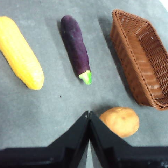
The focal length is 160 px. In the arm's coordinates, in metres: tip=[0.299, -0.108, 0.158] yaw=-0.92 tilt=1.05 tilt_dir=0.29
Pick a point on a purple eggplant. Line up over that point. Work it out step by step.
Purple eggplant: at (76, 47)
Going straight down, the gripper lands at: (37, 149)
Offset right in the picture ≈ 0.034 m
Offset up in the picture ≈ 0.194 m
Picture right, in the arm's axes = (cos(yaw), sin(yaw)) = (cos(-0.92), sin(-0.92)) = (0.606, -0.796)
Picture up, in the arm's axes = (-sin(yaw), cos(yaw)) = (0.796, 0.606)
Move = offset right · picture right + offset up · picture up = 0.034 · (0.606, -0.796) + 0.194 · (0.796, 0.606) = (0.175, 0.090) m
Goal = tip + move = (0.299, -0.108) + (0.175, 0.090) = (0.474, -0.018) m
Distance to move = √(0.175² + 0.090²) = 0.197 m
Lined up before the move (within 0.02 m)? 0.197 ≥ 0.02, so no
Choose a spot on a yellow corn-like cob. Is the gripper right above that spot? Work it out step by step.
Yellow corn-like cob: at (16, 52)
Going straight down, the gripper lands at: (37, 149)
Offset right in the picture ≈ -0.068 m
Offset up in the picture ≈ 0.126 m
Picture right, in the arm's axes = (cos(yaw), sin(yaw)) = (cos(-0.92), sin(-0.92)) = (0.606, -0.796)
Picture up, in the arm's axes = (-sin(yaw), cos(yaw)) = (0.796, 0.606)
Move = offset right · picture right + offset up · picture up = -0.068 · (0.606, -0.796) + 0.126 · (0.796, 0.606) = (0.059, 0.130) m
Goal = tip + move = (0.299, -0.108) + (0.059, 0.130) = (0.358, 0.022) m
Distance to move = √(0.059² + 0.130²) = 0.143 m
Lined up (within 0.02 m)? 0.143 ≥ 0.02, so no
